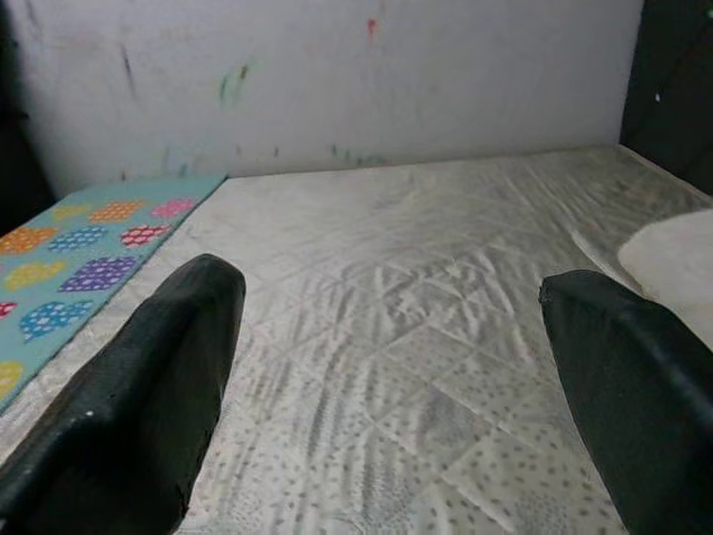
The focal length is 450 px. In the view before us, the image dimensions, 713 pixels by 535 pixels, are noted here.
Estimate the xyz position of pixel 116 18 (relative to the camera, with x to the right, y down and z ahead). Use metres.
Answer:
(-0.671, -0.686, 1.276)

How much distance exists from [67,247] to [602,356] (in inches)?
49.46

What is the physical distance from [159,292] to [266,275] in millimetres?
813

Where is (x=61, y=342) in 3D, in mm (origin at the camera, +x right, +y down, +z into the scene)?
(-497, 135, 768)

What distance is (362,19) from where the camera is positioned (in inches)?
48.66

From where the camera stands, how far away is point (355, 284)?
2.678 ft

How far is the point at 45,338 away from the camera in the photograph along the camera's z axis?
30.97 inches

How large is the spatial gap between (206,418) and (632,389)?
71 millimetres

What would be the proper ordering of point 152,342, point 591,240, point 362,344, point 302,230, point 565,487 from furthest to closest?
1. point 302,230
2. point 591,240
3. point 362,344
4. point 565,487
5. point 152,342

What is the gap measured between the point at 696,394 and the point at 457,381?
551 mm

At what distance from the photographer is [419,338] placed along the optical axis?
26.47 inches

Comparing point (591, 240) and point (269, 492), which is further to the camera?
point (591, 240)

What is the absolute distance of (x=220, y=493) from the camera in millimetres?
485

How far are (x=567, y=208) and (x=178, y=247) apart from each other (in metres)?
0.875

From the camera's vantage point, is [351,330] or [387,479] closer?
[387,479]

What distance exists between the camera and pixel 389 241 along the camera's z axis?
0.952 m

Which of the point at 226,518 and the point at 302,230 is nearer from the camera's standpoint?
the point at 226,518

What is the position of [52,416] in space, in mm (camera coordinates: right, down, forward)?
(-36, 18, 55)

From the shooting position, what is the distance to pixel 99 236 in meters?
1.135

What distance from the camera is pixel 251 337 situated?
0.717 m

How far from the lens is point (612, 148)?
50.36 inches

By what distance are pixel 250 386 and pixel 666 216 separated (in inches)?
34.14

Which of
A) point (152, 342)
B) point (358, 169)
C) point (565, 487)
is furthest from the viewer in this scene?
point (358, 169)
